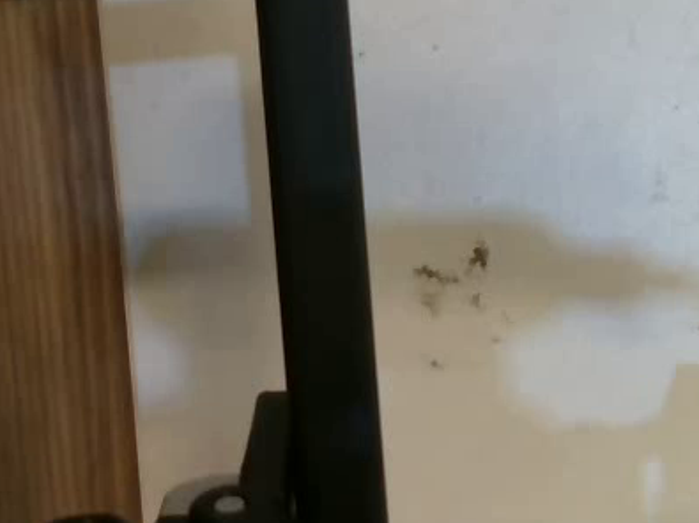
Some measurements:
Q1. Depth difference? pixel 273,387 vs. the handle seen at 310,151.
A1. 9.1 centimetres

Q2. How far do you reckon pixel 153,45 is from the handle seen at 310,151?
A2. 10.1 centimetres

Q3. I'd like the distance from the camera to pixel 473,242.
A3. 23.7 centimetres

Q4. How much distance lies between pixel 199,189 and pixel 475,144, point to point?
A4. 6.3 centimetres

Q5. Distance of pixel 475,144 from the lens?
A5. 23.5 centimetres

